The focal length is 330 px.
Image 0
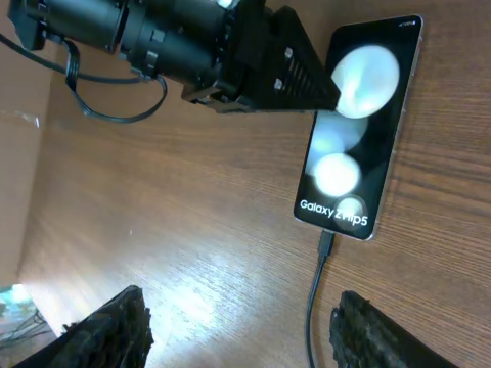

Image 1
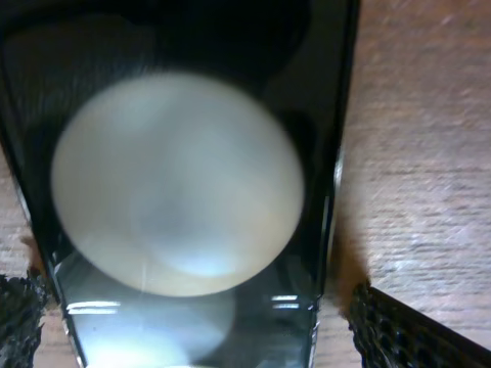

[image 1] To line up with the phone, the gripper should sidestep left.
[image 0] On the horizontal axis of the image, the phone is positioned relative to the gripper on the right.
